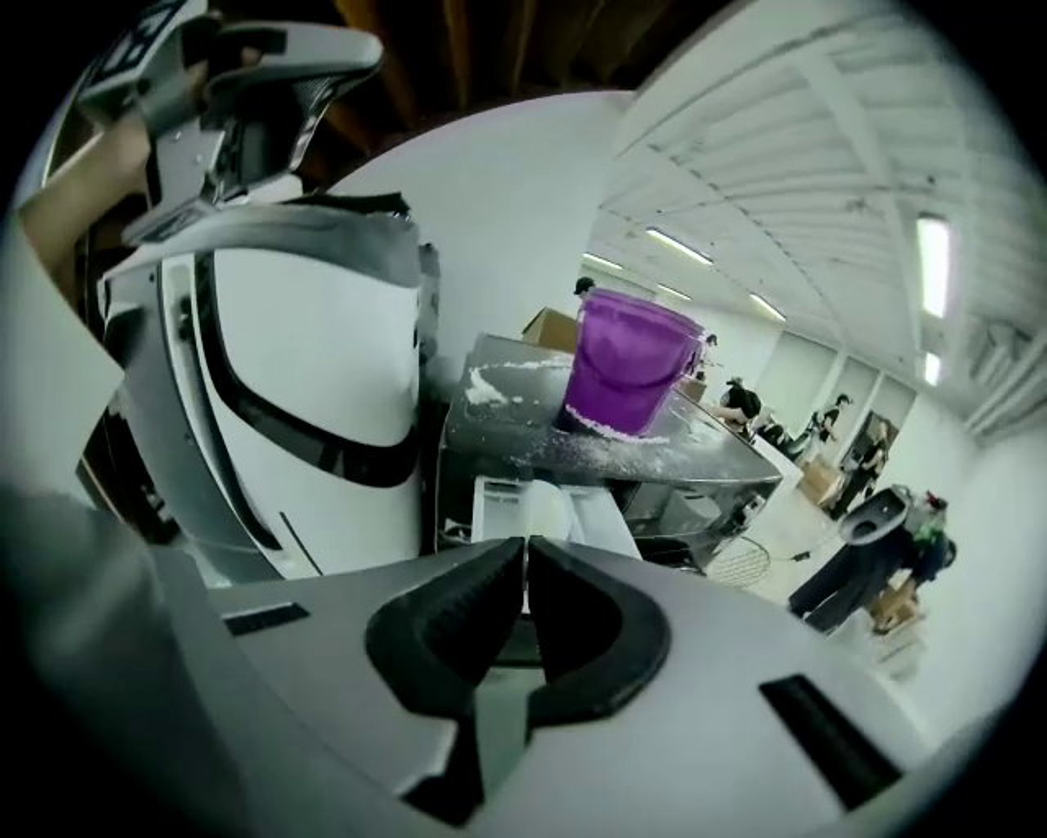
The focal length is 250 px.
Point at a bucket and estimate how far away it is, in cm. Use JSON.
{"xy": [633, 351], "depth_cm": 26.0}
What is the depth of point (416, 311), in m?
0.487
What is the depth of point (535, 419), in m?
0.300
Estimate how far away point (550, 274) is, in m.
1.460
